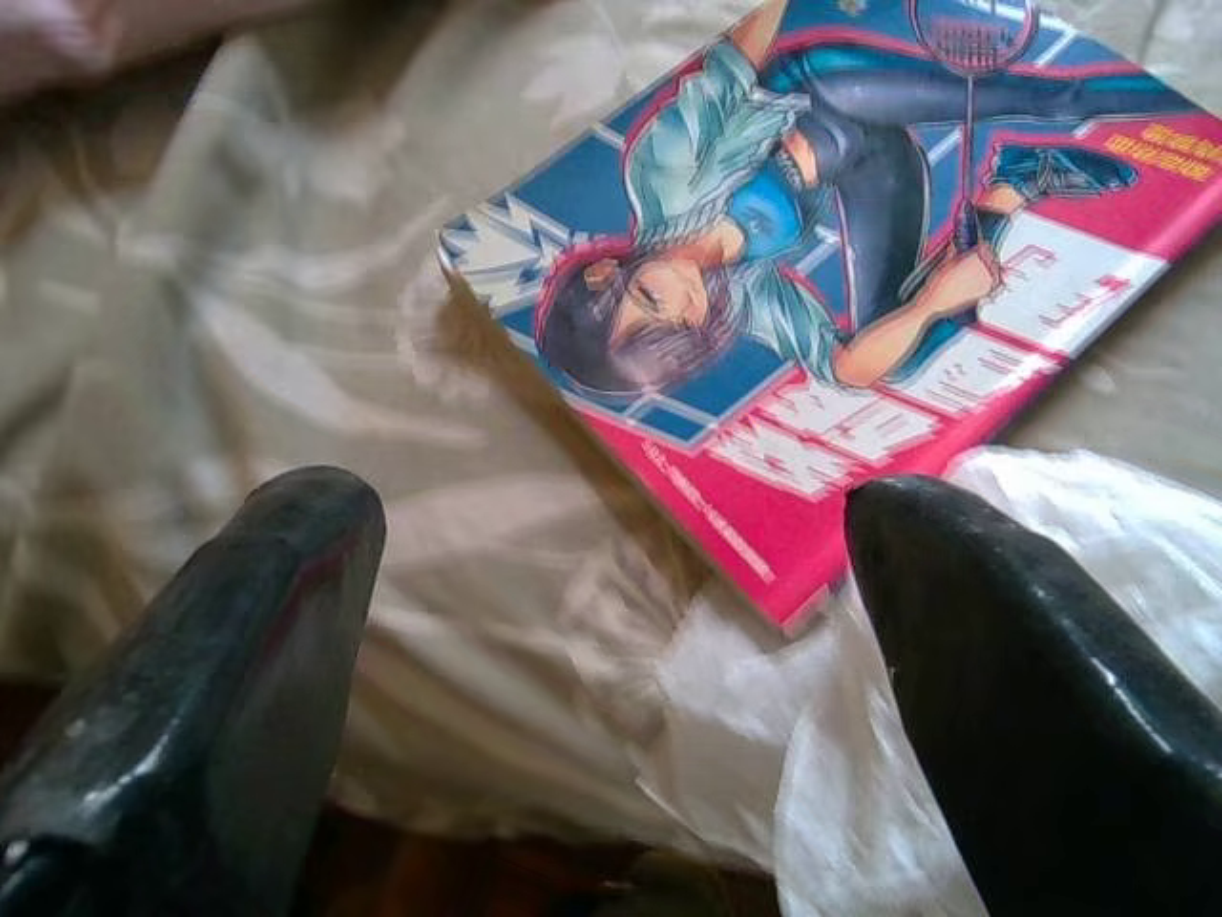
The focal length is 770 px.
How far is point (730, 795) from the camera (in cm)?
20.3
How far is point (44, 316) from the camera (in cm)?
26.8
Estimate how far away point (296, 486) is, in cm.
8.6
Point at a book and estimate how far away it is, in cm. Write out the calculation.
Pixel: (842, 308)
Opposite edges: (675, 71), (1009, 417)
Size in the image = √((1009 - 675)² + (417 - 71)²) = 481 px
Physical size ≈ 15.2 cm
Depth = focal length · physical size / size in the image = 770 · 15.2 / 481 = 24.3 cm
